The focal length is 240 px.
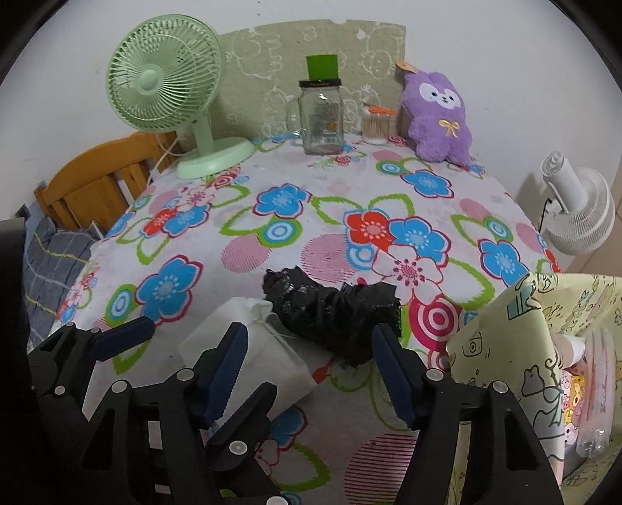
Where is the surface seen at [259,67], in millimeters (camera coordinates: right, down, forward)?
(-108, -429, 375)

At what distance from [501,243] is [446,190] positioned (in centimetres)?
11.9

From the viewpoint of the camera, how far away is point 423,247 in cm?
22.8

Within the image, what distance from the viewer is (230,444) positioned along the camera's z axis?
0.220 feet

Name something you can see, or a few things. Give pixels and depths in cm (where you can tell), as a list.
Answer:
- yellow patterned bag (544, 350)
- flowered table (272, 218): 27.9 cm

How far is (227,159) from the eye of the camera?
398mm

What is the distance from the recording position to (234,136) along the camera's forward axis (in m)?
0.50

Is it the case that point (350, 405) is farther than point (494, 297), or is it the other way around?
point (494, 297)

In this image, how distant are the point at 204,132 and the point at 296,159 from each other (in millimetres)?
198

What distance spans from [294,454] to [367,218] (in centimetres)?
24.0

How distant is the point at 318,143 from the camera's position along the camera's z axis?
1.238 feet

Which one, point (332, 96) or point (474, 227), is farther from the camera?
point (332, 96)

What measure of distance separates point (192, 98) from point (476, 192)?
0.46 m

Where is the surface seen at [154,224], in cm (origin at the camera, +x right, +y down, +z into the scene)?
(-23.4, -6.3, 30.3)

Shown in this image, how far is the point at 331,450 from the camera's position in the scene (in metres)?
0.12

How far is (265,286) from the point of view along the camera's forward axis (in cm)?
17.9

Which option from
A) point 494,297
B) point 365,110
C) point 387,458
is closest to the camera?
point 387,458

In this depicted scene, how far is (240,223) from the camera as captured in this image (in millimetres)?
277
